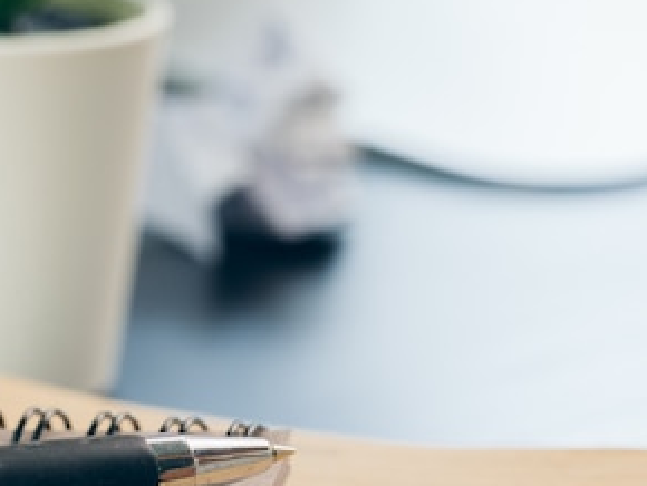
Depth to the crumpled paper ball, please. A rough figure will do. 654 millimetres
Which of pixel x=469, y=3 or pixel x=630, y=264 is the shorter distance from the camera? pixel x=630, y=264
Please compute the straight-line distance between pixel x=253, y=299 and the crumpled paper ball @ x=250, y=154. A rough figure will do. 60 millimetres
